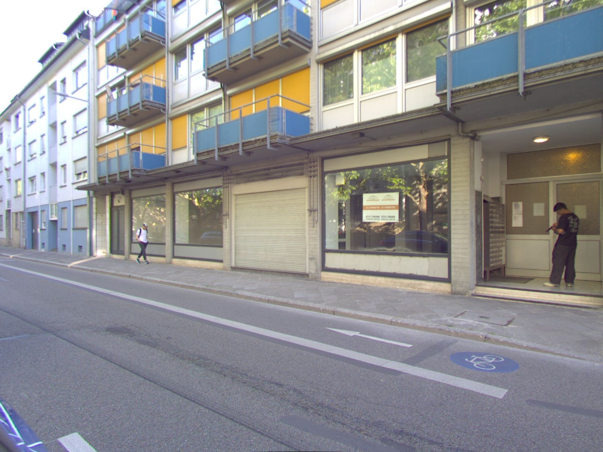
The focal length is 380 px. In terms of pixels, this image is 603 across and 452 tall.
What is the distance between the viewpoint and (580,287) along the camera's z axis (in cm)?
820

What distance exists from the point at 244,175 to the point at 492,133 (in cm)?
762

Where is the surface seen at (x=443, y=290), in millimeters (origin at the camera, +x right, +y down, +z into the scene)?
(3098, 1365, 8178)

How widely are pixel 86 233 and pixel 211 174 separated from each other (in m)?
11.6

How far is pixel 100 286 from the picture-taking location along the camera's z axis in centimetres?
1105

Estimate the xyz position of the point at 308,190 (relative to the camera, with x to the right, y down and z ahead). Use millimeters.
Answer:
(206, -999, 10759)

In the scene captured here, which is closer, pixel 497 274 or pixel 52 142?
pixel 497 274

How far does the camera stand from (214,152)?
37.4ft

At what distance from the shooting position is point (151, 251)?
17.0m

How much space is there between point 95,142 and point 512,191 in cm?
2089

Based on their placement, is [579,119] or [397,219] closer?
[579,119]

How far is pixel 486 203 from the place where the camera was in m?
8.29

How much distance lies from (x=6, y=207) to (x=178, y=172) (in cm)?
3317

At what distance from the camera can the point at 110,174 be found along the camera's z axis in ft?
53.9

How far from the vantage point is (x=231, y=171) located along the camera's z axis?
13037mm

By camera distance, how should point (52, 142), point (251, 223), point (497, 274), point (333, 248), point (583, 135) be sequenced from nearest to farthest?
point (583, 135) < point (497, 274) < point (333, 248) < point (251, 223) < point (52, 142)

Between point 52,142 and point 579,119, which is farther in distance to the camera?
point 52,142

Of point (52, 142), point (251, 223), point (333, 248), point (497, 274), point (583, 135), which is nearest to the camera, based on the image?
point (583, 135)

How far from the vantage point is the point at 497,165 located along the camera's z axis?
9.51 meters

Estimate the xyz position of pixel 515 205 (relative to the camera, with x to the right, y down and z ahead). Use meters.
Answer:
(5.37, -0.51, 9.39)

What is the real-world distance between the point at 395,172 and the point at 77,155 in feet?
68.6

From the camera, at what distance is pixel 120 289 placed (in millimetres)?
10354

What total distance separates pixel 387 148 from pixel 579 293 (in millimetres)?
4814
